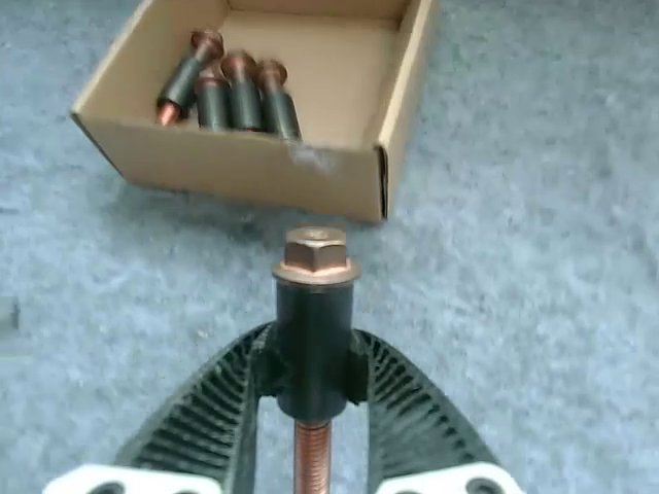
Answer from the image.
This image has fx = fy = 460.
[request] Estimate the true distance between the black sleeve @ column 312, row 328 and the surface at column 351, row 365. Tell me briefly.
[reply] Close to 1.5cm.
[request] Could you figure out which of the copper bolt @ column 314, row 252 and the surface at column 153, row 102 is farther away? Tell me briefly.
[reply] Looks like the surface at column 153, row 102.
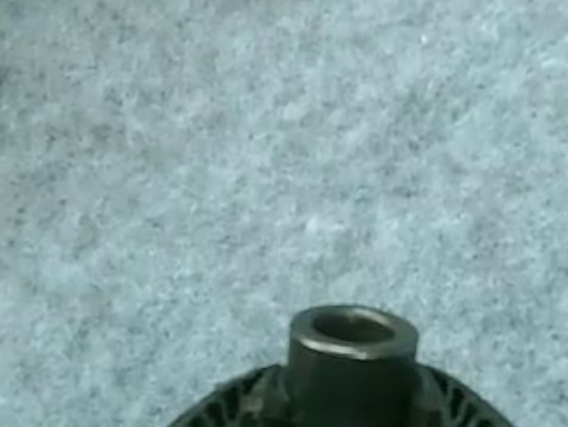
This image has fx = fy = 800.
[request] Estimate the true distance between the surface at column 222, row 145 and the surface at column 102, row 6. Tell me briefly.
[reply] Close to 5.7cm.
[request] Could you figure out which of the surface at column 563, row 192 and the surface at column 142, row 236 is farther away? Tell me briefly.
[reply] Looks like the surface at column 142, row 236.
